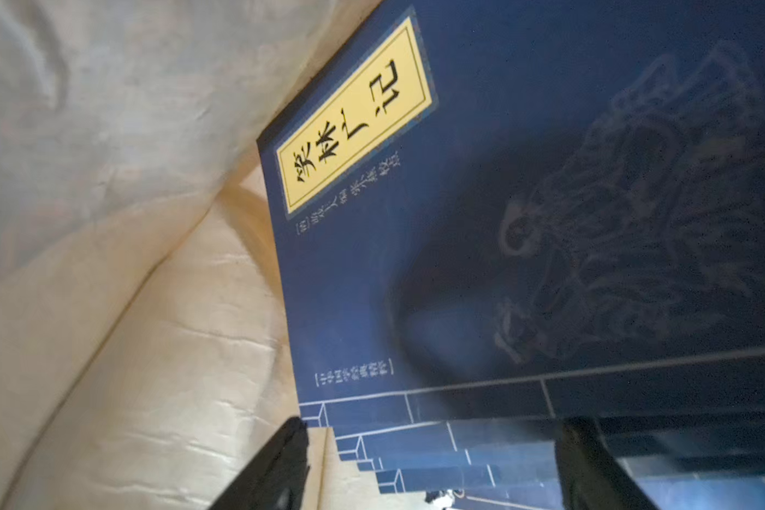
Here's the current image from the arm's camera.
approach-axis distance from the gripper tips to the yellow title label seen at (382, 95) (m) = 0.062
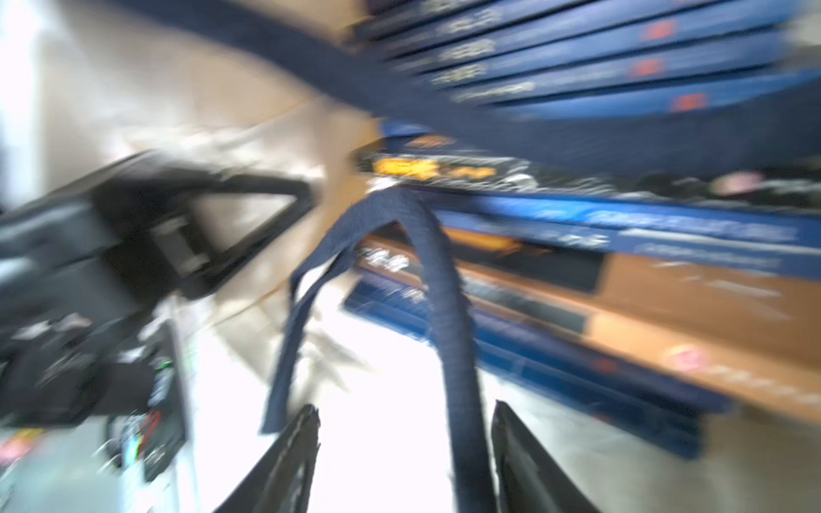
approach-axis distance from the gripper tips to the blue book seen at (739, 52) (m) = 0.055
